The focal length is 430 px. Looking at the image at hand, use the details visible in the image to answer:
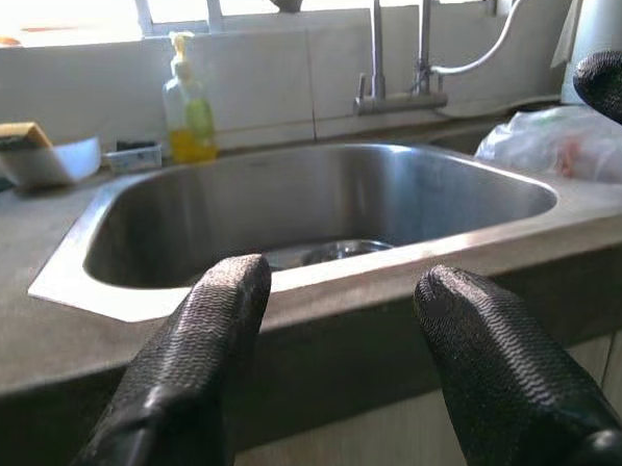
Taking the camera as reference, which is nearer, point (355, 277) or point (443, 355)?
point (443, 355)

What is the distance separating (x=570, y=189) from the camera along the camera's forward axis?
1.297 feet

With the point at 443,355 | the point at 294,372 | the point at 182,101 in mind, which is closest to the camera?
the point at 443,355

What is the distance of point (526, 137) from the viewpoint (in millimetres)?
480

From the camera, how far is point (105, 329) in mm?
225

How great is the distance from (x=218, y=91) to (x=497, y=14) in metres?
0.59

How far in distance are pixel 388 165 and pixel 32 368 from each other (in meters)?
0.57

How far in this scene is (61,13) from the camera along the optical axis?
735 millimetres

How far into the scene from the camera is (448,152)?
59.7cm

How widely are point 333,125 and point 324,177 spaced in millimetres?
121

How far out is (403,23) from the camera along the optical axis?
75.3 cm

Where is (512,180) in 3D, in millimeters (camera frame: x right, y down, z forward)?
(225, -59, 470)

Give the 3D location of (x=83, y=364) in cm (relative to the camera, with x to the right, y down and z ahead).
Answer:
(-10.6, 6.1, 19.7)

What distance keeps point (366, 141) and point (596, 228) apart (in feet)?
1.54

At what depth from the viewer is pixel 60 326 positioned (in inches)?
9.14

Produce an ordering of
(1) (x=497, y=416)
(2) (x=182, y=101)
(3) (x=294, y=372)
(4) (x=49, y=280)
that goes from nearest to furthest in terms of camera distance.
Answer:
(1) (x=497, y=416), (3) (x=294, y=372), (4) (x=49, y=280), (2) (x=182, y=101)

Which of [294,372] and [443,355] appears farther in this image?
[294,372]

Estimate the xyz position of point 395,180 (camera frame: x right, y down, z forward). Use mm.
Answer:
(134, -84, 672)

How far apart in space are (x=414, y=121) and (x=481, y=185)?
352 millimetres

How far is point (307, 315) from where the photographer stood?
218mm

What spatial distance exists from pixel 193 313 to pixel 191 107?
0.62m

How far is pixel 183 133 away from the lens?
648 millimetres

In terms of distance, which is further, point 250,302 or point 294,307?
point 294,307
